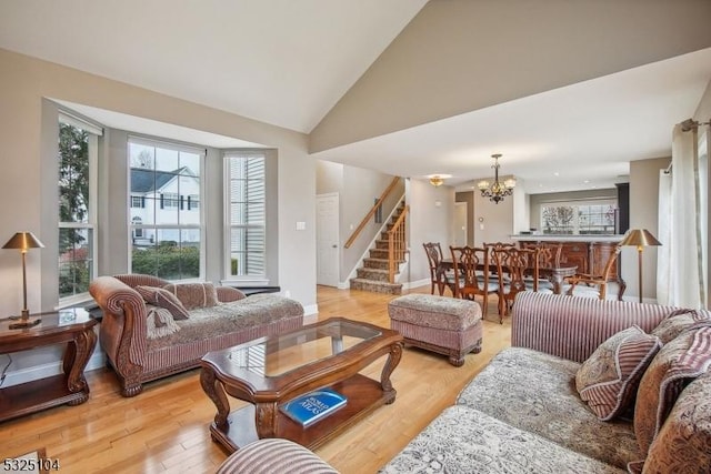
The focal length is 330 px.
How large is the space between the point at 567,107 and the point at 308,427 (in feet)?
11.0

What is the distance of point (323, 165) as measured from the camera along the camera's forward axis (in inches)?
294

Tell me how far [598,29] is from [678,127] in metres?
1.12

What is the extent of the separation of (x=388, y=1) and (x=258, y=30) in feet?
4.31

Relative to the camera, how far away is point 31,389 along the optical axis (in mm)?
2375

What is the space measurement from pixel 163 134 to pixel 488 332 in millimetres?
4434

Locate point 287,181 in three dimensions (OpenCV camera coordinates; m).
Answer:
(-0.94, -0.76, 4.58)

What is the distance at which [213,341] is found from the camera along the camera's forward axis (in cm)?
289

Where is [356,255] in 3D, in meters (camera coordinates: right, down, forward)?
(0.01, 0.42, 7.34)

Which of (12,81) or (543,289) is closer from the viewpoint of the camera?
(12,81)

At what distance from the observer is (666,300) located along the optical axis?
13.6 feet

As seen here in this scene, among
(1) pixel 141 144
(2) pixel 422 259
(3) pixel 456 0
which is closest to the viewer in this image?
(3) pixel 456 0

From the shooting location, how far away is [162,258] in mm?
4012

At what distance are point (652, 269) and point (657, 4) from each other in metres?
4.37

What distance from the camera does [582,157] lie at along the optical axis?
5105mm

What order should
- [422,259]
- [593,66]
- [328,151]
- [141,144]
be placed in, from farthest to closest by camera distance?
[422,259], [328,151], [141,144], [593,66]

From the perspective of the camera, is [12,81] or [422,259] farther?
[422,259]

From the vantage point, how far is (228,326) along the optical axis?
9.78 feet

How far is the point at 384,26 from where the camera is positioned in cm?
357

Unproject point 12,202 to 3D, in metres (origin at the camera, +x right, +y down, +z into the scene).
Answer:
(-2.68, -0.27, 2.60)

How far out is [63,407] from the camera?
2287mm

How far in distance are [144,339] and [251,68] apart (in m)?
2.78

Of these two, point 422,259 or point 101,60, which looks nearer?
point 101,60
